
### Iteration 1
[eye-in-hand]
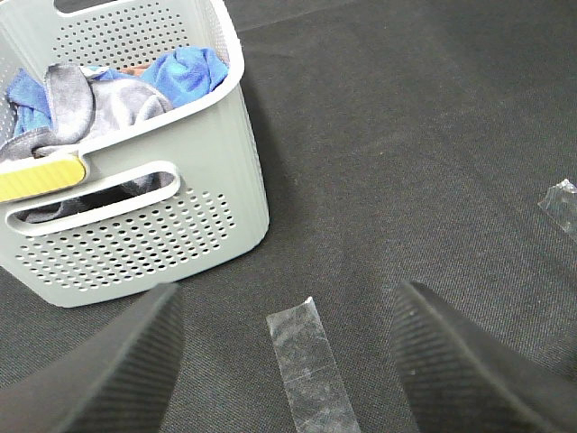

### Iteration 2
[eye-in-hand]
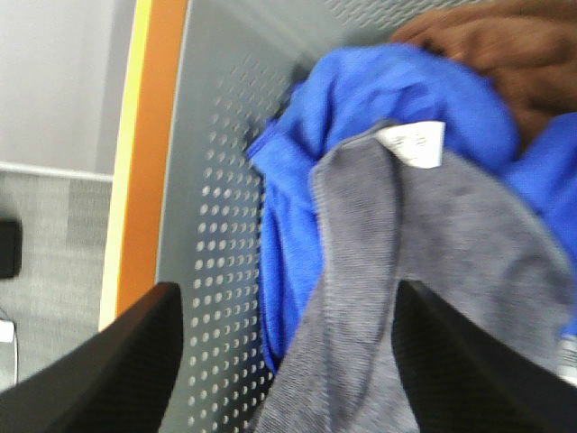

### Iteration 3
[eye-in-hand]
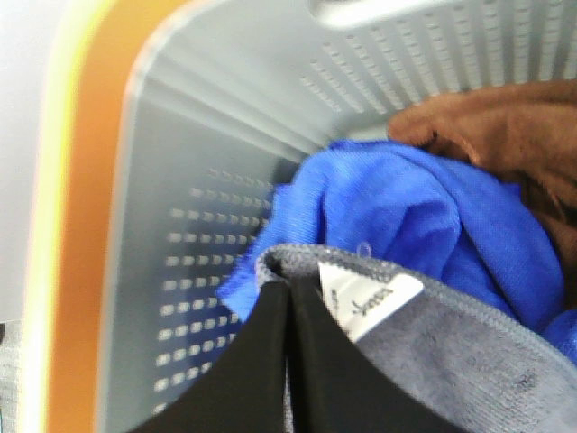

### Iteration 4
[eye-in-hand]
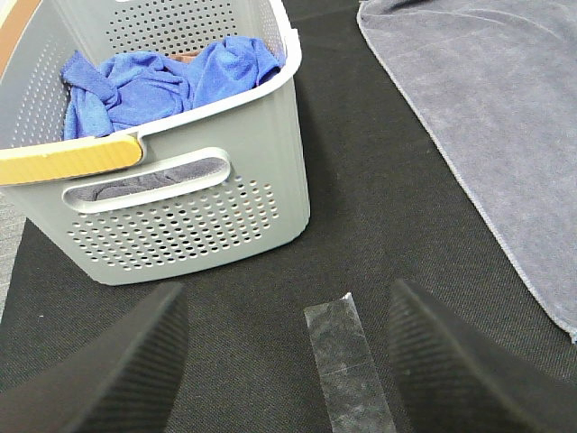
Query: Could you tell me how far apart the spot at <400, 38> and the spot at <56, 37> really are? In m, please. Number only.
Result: 0.453
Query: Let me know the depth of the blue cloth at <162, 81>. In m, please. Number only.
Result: 0.529
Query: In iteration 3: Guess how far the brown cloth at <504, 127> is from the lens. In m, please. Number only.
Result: 0.224
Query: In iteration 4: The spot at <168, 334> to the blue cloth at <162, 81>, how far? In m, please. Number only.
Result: 0.474
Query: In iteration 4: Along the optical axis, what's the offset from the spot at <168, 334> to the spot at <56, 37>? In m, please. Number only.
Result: 0.425
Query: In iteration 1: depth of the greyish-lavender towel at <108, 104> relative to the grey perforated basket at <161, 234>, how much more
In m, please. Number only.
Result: 0.122
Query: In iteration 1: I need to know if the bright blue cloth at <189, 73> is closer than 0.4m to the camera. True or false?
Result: False.
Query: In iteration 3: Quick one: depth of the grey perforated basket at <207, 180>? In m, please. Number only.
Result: 0.209
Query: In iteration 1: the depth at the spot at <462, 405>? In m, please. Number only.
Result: 0.081
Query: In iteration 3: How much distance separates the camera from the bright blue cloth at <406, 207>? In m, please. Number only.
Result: 0.208
